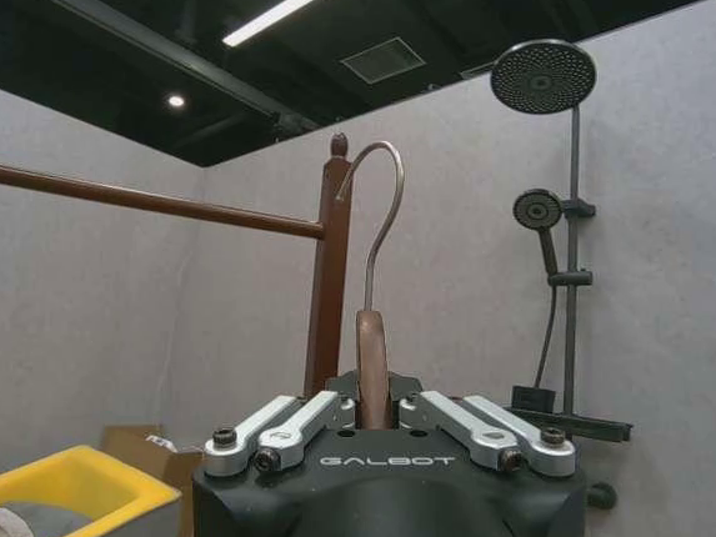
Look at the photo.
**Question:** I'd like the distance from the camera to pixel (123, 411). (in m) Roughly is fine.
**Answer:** Seen from the camera, pixel (123, 411) lies at a depth of 2.3m.

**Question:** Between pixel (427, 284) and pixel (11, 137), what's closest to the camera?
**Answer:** Of pixel (427, 284) and pixel (11, 137), the camera is closer to pixel (427, 284).

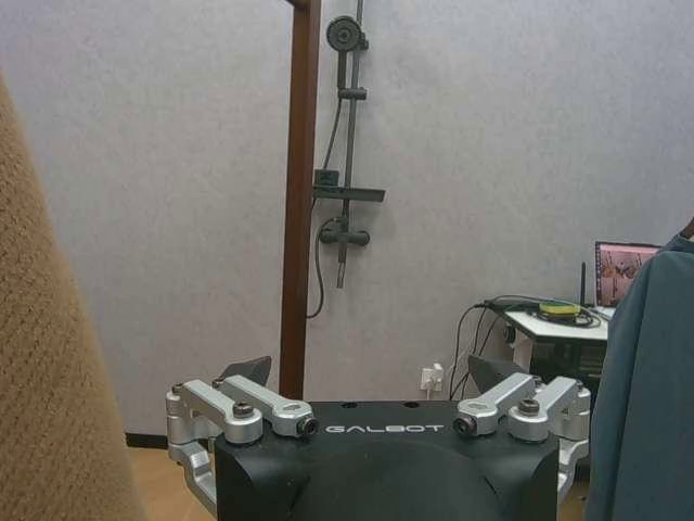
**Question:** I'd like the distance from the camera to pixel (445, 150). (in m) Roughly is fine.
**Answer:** Seen from the camera, pixel (445, 150) lies at a depth of 1.7m.

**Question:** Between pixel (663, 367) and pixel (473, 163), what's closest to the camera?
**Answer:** Of pixel (663, 367) and pixel (473, 163), the camera is closer to pixel (663, 367).

